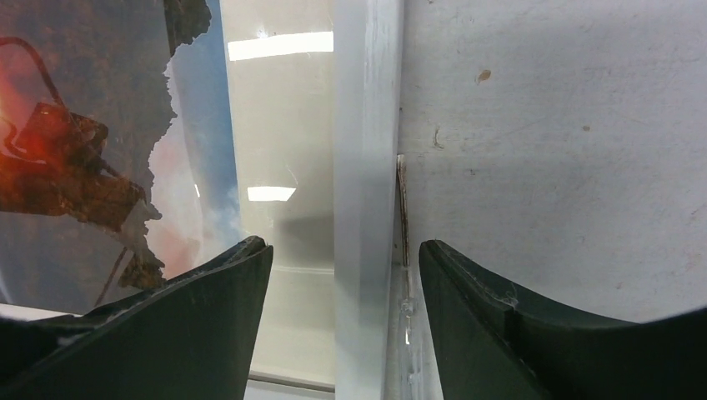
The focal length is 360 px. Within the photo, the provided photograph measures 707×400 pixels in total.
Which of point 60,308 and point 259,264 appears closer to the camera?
point 259,264

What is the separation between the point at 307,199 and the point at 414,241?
0.051m

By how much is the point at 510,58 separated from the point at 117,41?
16.0 centimetres

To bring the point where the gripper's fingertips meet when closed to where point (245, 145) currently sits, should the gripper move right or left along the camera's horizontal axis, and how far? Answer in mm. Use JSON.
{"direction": "left", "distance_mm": 43}

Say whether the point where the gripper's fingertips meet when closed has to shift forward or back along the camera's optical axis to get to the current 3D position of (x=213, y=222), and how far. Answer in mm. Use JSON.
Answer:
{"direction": "forward", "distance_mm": 26}

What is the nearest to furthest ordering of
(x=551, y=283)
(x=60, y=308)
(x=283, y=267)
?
(x=551, y=283) < (x=283, y=267) < (x=60, y=308)

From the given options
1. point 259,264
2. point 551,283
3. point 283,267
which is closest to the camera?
point 259,264

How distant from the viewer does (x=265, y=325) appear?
19.2 centimetres

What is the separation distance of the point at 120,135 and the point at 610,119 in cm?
20.6

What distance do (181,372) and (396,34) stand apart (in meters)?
0.124

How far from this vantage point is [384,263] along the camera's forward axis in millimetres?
163

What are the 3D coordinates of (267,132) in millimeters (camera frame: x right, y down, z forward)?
(-36, -29, 155)

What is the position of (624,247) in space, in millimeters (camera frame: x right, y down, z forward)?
(112, 20, 146)

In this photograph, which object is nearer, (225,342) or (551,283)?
(225,342)

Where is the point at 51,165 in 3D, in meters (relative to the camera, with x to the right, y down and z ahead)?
(-0.149, -0.017, 0.177)

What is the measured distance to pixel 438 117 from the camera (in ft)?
0.468

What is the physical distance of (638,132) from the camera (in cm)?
13.2

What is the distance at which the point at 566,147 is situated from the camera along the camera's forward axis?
137 millimetres

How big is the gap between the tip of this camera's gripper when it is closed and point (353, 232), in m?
0.012

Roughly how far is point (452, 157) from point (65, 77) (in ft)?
0.572

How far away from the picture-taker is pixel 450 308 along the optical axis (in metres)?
0.106

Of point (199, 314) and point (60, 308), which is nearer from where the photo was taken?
point (199, 314)

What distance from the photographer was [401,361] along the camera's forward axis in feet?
0.596

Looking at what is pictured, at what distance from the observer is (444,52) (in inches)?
5.29

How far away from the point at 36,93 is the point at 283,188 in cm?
12.4

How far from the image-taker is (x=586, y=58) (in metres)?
0.127

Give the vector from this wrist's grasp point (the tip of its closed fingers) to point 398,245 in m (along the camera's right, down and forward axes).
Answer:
(0.024, 0.002, 0.012)
